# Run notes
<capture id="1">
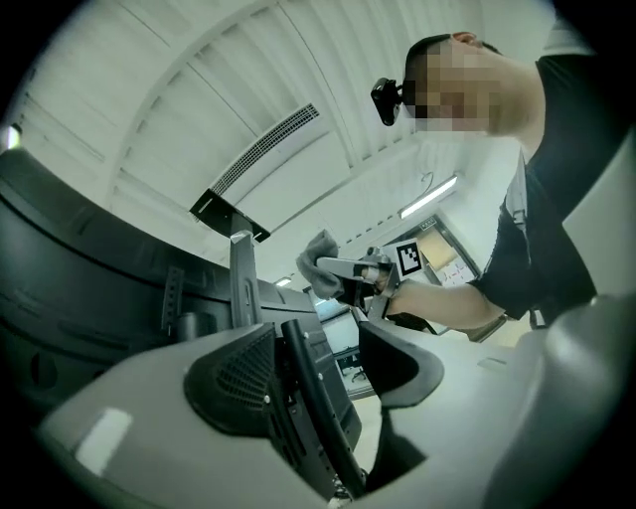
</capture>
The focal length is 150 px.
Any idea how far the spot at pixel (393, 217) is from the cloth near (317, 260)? 3170 millimetres
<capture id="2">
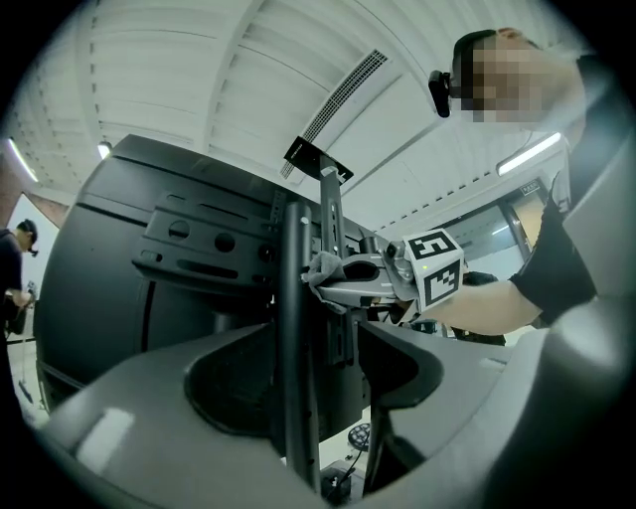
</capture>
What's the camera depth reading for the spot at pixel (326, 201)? 374 millimetres
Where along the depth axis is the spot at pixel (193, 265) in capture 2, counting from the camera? 167 millimetres
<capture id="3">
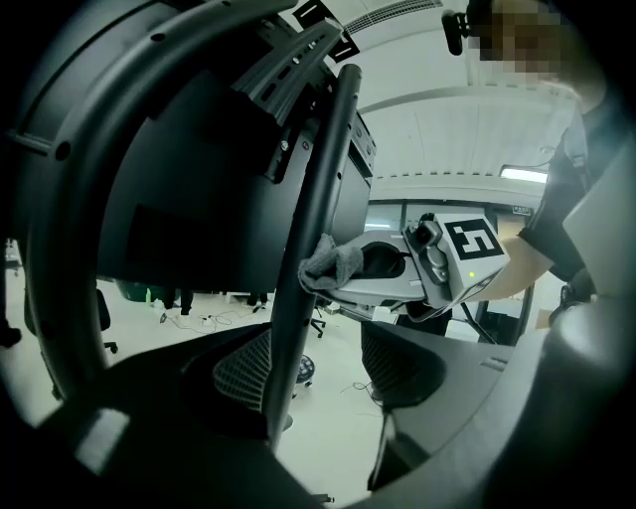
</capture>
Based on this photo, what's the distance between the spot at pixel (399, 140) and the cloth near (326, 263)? 2539 millimetres
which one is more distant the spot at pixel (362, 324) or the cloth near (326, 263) the cloth near (326, 263)
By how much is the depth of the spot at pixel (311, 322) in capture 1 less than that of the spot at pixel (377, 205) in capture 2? 1808 millimetres
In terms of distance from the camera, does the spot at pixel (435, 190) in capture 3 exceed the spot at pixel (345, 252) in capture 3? yes
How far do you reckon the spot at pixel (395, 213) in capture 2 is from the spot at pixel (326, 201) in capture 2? 2828 millimetres
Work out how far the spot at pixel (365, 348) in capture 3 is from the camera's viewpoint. 82 millimetres
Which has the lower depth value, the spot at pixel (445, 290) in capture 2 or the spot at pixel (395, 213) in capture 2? the spot at pixel (445, 290) in capture 2
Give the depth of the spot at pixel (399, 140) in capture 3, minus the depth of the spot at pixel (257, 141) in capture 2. 376 millimetres
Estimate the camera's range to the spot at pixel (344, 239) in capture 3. 489 millimetres
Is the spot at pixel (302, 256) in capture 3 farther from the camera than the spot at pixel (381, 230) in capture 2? no
